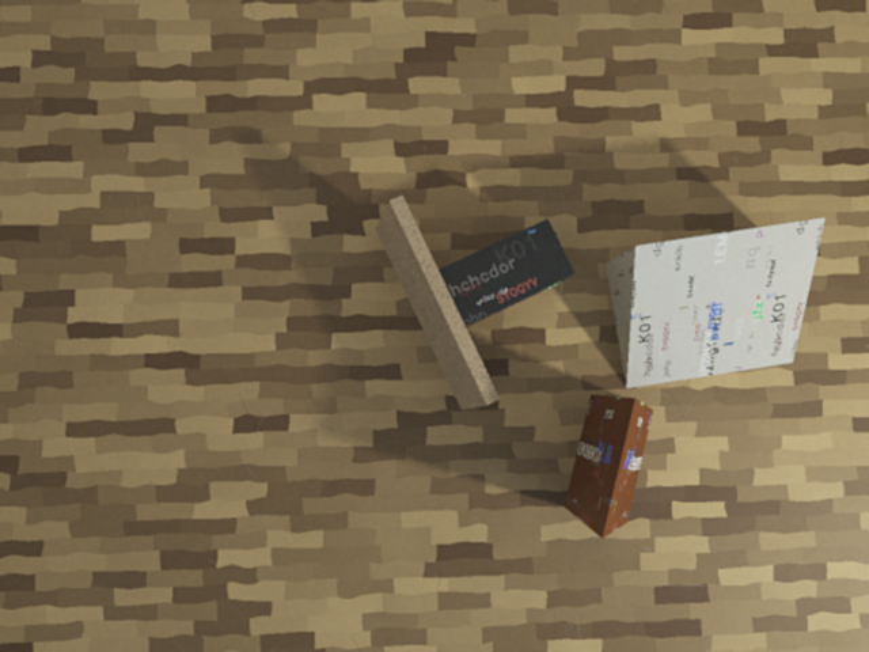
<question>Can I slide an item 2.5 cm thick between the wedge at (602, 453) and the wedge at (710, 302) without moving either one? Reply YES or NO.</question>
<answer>NO</answer>
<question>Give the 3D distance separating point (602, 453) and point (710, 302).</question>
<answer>14.8 cm</answer>
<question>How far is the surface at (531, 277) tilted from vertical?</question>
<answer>90 degrees</answer>
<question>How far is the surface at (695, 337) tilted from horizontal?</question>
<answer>40 degrees</answer>
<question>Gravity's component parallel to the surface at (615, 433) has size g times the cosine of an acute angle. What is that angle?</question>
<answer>0 degrees</answer>
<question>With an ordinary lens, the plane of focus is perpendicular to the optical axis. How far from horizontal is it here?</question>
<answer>4 degrees</answer>
